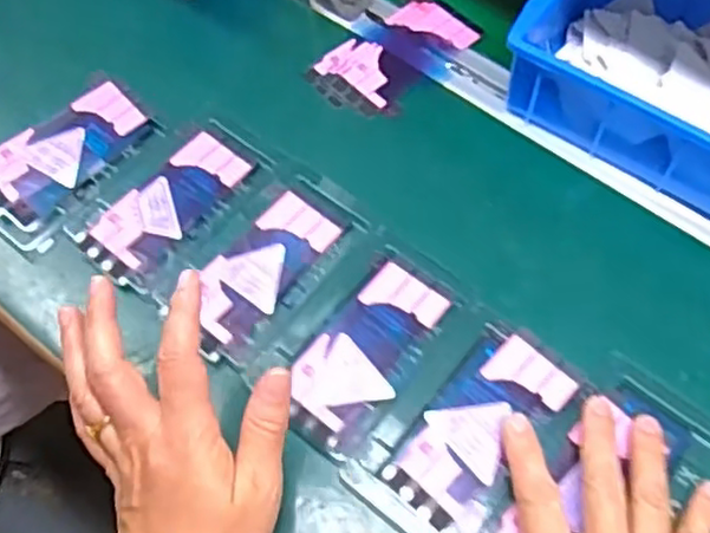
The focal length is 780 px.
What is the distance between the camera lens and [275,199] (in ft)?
1.602

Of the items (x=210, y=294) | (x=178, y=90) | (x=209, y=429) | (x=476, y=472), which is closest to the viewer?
(x=209, y=429)

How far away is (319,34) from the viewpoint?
1.849 ft

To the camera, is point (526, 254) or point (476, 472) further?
point (526, 254)

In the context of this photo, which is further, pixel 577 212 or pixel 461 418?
pixel 577 212

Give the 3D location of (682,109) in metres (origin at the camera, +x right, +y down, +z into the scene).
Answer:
(0.206, -0.099, 0.484)

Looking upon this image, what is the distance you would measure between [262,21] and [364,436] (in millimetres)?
319

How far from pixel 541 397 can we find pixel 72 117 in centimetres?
34.6

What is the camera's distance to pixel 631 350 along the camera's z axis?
0.443 metres

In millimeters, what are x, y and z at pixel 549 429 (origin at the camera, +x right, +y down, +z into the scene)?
(103, 86, 413)

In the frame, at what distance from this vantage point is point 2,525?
109.1 centimetres

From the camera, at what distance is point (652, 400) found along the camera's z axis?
1.390ft

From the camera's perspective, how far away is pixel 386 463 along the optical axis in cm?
41.1

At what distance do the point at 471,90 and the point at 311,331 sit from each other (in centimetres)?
21.4

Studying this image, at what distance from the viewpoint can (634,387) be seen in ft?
1.404

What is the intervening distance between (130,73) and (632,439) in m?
0.393

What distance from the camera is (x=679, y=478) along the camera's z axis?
0.402 metres

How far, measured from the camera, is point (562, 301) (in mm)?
463

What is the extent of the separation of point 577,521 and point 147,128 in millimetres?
351

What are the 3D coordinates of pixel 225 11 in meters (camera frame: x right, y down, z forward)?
(-0.096, -0.189, 0.575)

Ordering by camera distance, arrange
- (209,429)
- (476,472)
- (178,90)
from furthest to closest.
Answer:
(178,90) > (476,472) > (209,429)

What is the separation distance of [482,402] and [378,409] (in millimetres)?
56

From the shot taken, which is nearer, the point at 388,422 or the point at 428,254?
the point at 388,422
